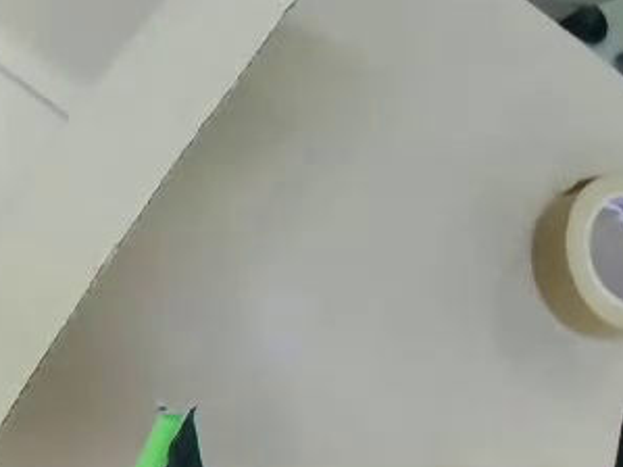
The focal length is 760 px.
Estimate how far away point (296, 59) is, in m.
0.506
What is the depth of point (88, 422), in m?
0.424
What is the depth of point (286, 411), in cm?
45.9
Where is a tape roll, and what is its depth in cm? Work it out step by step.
Position in the image: (615, 240)
Opposite edges: (611, 175), (617, 332)
Size in pixels = √((617 - 611)² + (332 - 175)²) = 157 px
Physical size ≈ 10.6 cm
Distance = focal length × physical size / size in pixels = 760 × 10.6 / 157 = 51.3 cm
